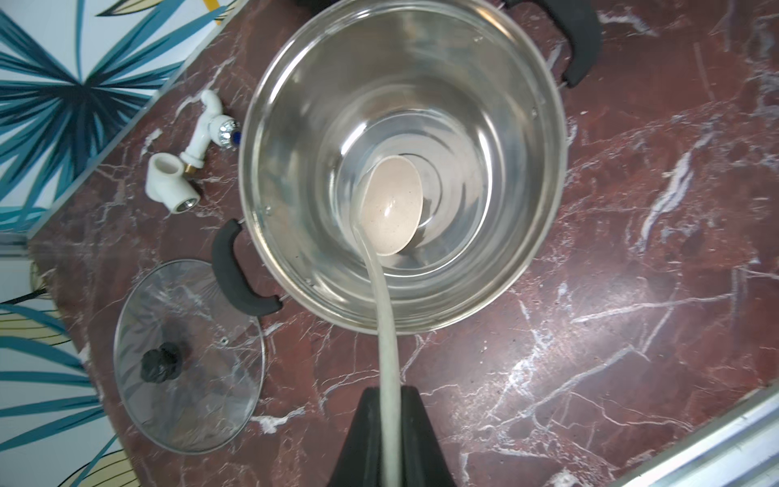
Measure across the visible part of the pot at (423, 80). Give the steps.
True size ~ 25.8 cm
Edges: (239, 166), (566, 166)
Size in pixels = 566 - 239 = 327 px
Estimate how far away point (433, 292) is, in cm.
25.5
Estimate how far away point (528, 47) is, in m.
0.195
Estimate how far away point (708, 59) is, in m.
0.277
